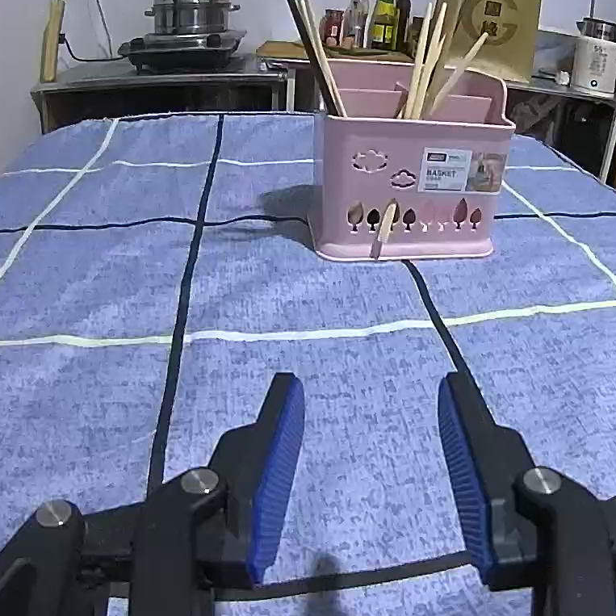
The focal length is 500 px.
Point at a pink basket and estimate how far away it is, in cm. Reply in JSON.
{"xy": [445, 165], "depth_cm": 36.1}
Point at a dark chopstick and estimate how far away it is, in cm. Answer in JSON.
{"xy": [324, 85], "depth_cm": 31.6}
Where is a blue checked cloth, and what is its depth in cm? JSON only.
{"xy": [113, 308], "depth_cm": 29.1}
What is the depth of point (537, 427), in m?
0.24
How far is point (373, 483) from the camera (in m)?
0.21
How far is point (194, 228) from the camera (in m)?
0.40
